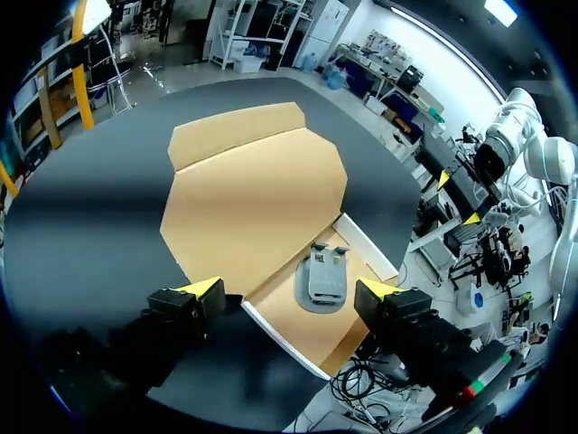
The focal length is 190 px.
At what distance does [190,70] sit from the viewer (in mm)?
1970

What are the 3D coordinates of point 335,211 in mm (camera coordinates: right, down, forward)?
(67, -2, 278)

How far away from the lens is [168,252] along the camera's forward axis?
0.669ft

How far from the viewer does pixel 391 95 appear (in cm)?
318.2

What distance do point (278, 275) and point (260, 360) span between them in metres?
0.116

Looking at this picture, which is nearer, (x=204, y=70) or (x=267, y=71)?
(x=204, y=70)

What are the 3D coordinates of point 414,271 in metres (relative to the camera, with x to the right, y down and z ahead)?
(1.126, 0.539, 1.403)

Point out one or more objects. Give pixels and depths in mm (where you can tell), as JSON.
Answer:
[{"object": "lid", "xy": [256, 194]}, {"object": "stand", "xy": [324, 279], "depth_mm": 237}, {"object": "tray wall", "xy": [281, 340], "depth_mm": 165}]

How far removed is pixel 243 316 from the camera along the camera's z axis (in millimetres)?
199

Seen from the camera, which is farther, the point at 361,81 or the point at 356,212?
the point at 361,81

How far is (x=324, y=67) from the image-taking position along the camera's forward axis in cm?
343.6

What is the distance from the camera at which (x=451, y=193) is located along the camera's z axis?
0.920 metres

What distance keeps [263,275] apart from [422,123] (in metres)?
4.616

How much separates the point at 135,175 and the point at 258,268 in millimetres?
254

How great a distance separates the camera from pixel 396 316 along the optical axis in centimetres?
6.0

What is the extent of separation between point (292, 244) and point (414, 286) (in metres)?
1.650

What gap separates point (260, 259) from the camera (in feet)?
0.644

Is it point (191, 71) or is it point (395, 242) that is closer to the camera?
point (395, 242)
